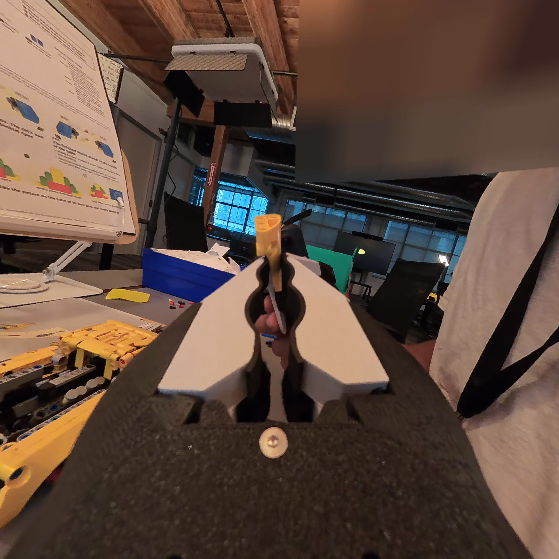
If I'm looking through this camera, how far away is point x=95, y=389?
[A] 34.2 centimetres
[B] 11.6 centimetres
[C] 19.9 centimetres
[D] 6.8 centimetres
C
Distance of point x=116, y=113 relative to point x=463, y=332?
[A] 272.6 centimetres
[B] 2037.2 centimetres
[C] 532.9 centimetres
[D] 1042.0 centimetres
C
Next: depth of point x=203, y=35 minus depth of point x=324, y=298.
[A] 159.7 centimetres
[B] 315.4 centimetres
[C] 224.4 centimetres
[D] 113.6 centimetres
B
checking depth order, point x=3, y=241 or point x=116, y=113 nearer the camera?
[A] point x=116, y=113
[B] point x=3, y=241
B
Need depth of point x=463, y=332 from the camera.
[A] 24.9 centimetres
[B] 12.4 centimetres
A
